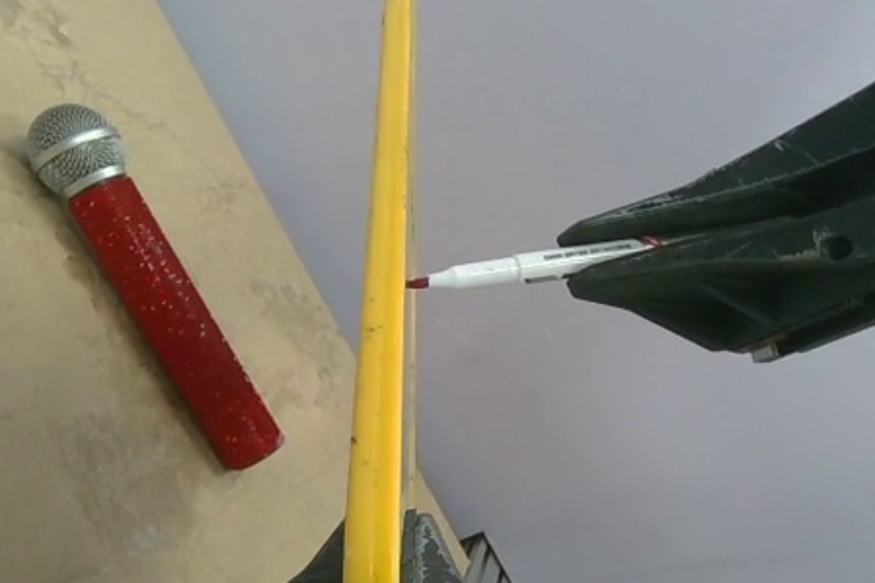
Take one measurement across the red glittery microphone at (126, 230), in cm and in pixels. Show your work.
Actual span ≈ 22.6 cm
Opposite edges: (49, 110), (269, 453)
Span in pixels = √((269 − 49)² + (453 − 110)²) = 407 px
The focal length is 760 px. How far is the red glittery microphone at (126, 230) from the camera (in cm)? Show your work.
Depth = focal length × actual span ÷ span in pixels = 760 × 22.6 ÷ 407 = 42.2 cm
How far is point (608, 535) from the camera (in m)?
0.787
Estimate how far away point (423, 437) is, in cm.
79.1
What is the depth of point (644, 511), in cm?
77.0
